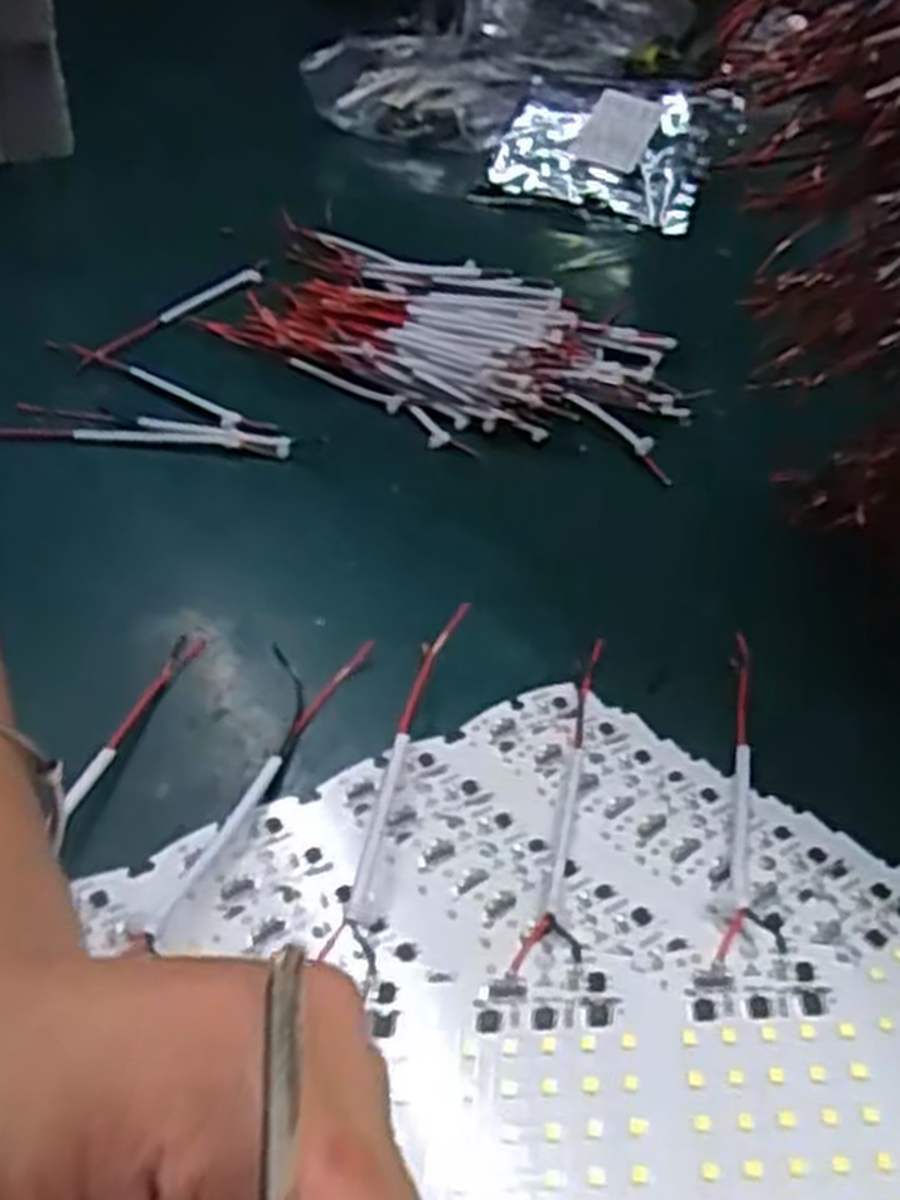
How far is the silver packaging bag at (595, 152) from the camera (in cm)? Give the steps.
Edge pixels: (483, 189), (741, 101)
True span ≈ 19.5 cm
Span in pixels = √((741 − 483)² + (189 − 101)²) = 273 px
Focal length ≈ 1130 px
Distance from the camera = focal length × true span ÷ span in pixels = 1130 × 19.5 ÷ 273 = 80.7 cm
